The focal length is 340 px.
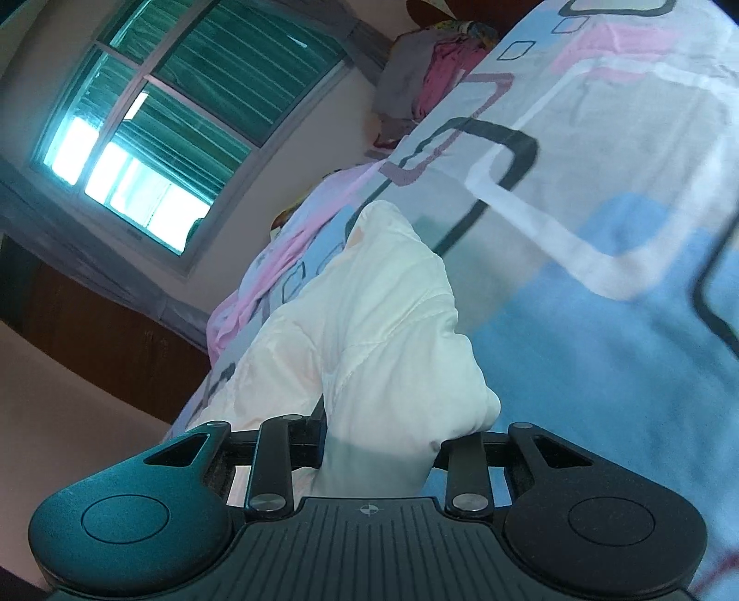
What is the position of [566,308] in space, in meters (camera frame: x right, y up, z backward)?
(0.121, 0.008, -0.195)

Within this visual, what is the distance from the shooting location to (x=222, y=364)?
26.09 inches

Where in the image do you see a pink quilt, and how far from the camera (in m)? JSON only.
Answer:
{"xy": [277, 259], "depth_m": 0.771}

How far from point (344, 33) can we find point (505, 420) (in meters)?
1.857

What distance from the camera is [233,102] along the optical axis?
1.447m

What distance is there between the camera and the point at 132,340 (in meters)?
1.799

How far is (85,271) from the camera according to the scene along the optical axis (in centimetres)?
140.0

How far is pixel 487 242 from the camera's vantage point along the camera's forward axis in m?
0.278

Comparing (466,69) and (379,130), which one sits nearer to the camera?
(466,69)

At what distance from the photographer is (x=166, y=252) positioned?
1688 millimetres

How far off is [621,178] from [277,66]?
1.845 m

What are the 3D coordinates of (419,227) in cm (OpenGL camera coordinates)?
(5.0, 10.2, -36.8)

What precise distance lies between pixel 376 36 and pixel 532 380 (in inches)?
73.93

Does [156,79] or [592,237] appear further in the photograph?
[156,79]

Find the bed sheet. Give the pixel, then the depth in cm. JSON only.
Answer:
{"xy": [601, 185], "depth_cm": 20.7}

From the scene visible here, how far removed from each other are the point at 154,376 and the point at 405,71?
2283 mm

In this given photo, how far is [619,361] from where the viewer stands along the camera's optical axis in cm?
15.3

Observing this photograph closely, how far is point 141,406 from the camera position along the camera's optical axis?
6.830ft

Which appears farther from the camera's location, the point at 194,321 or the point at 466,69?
the point at 194,321
